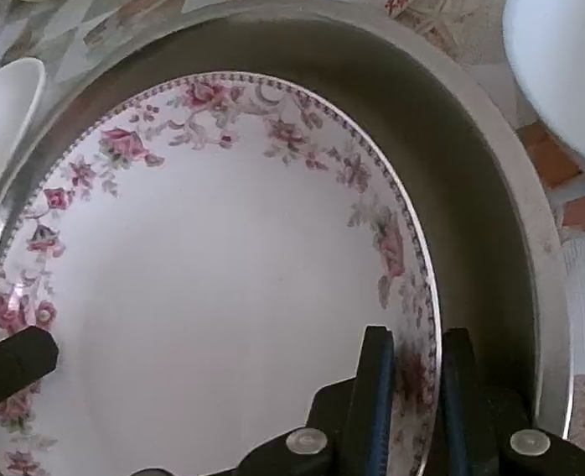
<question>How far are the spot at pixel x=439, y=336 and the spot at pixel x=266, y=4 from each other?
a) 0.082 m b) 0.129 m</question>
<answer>b)</answer>
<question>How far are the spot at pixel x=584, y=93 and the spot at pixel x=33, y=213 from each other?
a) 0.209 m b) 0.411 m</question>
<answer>a)</answer>
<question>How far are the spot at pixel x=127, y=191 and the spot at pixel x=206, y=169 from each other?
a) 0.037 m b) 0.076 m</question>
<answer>a)</answer>
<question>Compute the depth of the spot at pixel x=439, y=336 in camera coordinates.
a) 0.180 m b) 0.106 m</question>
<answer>b)</answer>
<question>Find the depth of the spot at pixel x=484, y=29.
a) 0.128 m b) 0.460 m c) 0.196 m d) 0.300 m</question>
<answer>c)</answer>
